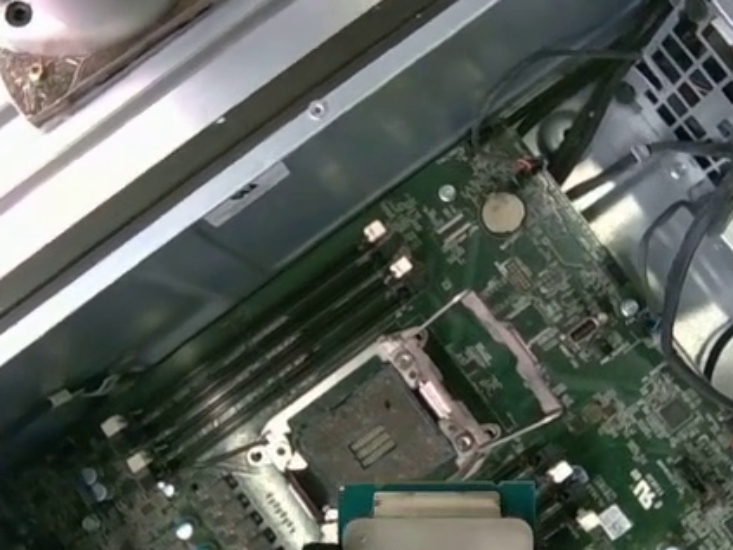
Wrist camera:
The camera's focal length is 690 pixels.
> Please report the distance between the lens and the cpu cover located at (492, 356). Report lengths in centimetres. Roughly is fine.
Roughly 32 cm
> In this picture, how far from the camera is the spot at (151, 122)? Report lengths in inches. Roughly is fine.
Roughly 15 in
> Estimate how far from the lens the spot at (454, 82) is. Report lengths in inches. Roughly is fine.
Roughly 10 in
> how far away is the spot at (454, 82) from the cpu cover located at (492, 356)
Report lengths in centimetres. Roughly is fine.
Roughly 13 cm
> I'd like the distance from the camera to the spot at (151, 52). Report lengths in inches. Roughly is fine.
Roughly 15 in
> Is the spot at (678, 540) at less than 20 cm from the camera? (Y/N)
N
